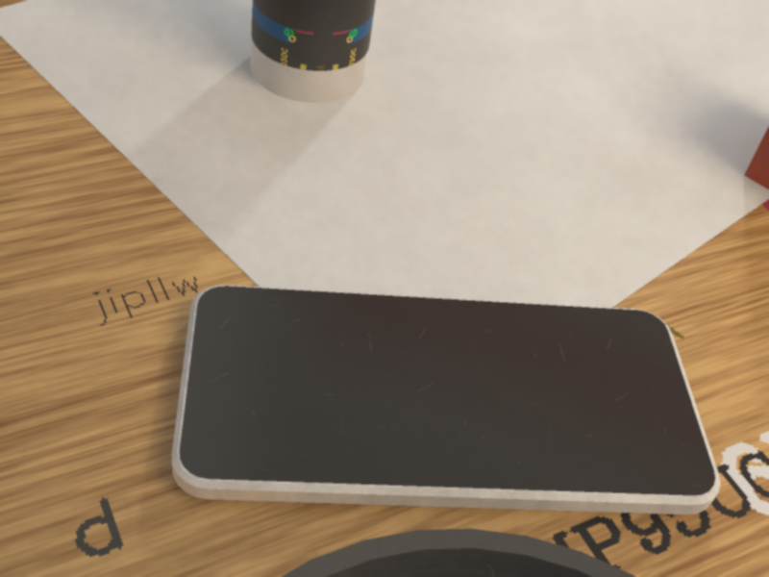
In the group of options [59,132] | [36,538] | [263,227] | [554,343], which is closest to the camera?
[36,538]

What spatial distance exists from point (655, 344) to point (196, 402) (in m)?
0.14

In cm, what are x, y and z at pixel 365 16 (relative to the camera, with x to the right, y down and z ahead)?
(-0.7, -10.5, 37.6)

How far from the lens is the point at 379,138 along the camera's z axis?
380 mm

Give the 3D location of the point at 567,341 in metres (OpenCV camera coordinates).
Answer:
(0.058, 0.017, 0.307)

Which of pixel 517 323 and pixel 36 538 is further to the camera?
pixel 517 323

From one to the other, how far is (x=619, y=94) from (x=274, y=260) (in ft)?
0.61

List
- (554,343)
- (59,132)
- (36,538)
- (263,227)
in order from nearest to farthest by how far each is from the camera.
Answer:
(36,538), (554,343), (263,227), (59,132)

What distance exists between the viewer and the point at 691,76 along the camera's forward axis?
44.4 cm

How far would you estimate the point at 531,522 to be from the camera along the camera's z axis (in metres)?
0.27

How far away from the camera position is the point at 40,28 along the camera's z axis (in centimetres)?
40.3

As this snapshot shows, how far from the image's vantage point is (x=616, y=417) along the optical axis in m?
0.29

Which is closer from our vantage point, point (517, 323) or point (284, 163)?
point (517, 323)

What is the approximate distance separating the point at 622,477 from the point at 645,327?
0.06 m

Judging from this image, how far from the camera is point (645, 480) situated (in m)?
0.27

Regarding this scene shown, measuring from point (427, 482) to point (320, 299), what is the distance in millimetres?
72

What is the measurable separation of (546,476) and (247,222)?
0.14m

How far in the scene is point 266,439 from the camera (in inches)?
10.49

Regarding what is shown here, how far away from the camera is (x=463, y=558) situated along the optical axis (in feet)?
0.44

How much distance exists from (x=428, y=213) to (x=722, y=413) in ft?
0.40

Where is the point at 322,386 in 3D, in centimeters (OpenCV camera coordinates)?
(-1.8, 2.8, 28.2)

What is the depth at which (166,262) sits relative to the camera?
12.59 inches

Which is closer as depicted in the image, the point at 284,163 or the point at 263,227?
the point at 263,227
